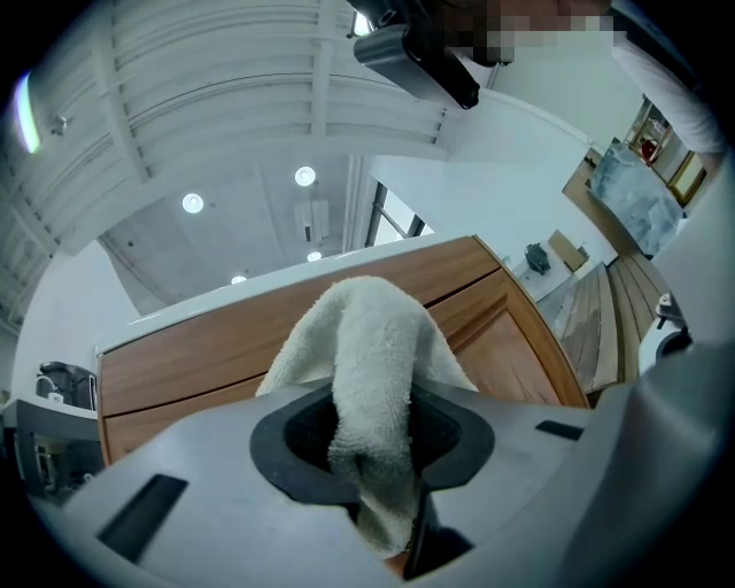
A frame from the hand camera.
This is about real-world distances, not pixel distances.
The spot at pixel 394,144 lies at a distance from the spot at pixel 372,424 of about 3.0 metres.
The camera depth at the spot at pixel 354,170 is 3.9 metres.
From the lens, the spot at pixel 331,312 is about 0.1 metres away.
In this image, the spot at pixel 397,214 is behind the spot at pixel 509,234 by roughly 2.5 metres.
